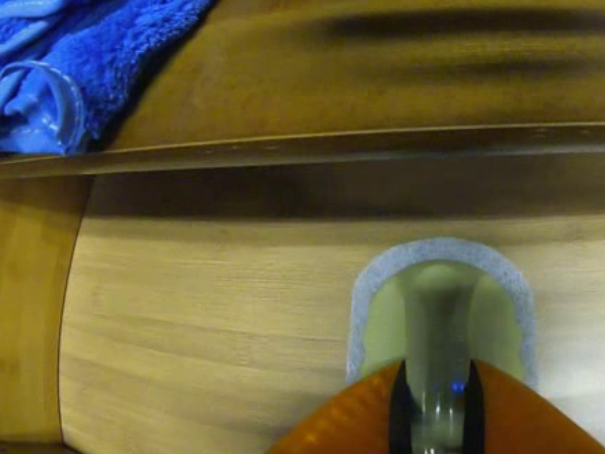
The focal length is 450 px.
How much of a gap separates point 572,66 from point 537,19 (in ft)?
0.07

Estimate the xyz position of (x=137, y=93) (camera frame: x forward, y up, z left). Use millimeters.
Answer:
(123, 43, 52)

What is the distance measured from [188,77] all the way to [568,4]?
104mm

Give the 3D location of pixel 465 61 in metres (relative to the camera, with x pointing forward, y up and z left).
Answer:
(0.088, 0.042, -0.034)

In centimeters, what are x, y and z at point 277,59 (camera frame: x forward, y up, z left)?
(10.8, 4.8, 0.8)

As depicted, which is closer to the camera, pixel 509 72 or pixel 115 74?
pixel 509 72

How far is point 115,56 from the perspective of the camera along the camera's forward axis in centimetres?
10.6

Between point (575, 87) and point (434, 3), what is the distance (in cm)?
4.7

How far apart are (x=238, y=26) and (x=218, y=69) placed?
20mm

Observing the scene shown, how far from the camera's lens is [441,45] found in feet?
0.30

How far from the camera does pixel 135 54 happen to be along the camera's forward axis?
11.0 cm

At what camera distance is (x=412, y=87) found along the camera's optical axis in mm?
90

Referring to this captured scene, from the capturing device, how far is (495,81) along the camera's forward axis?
0.272 feet

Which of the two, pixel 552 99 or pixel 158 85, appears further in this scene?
pixel 158 85

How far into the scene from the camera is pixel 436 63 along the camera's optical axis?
0.09 m

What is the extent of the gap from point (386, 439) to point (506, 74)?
0.10 m

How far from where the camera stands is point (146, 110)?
0.12 meters

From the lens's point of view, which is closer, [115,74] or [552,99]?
[552,99]

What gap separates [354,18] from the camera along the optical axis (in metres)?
0.11

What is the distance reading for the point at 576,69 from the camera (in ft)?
0.25
